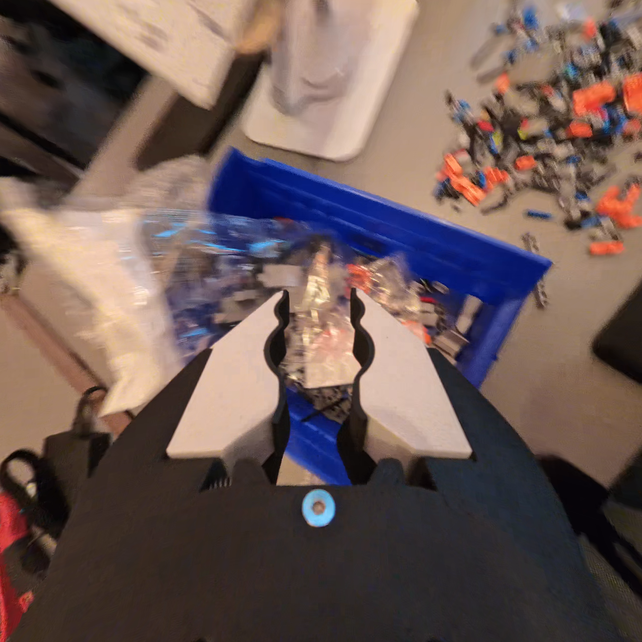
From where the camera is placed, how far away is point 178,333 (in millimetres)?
195

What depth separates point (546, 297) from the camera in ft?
0.88

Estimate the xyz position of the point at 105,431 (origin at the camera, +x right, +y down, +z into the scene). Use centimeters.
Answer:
(-26.6, 13.7, 33.2)

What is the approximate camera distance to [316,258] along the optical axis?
0.865 feet

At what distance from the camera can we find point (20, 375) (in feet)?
1.22

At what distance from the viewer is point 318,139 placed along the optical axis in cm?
33.8

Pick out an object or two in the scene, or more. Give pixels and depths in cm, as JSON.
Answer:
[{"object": "blue tray", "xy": [382, 215], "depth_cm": 22.6}, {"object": "white plastic bag", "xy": [86, 260], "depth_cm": 15.7}]

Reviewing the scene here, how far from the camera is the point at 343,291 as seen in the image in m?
0.28

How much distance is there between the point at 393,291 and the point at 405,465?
0.25 metres

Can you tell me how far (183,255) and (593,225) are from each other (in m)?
0.38

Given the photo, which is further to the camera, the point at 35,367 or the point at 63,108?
the point at 63,108

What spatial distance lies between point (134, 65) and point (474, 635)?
189.1 cm

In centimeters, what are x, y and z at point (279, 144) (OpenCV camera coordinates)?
(-5.4, -22.9, 35.0)

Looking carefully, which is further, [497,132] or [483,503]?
[497,132]

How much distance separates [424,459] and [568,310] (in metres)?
0.30

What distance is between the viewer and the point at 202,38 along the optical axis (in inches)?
6.67

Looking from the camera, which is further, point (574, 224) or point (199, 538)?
point (574, 224)

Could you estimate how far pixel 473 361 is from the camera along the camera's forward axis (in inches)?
9.24
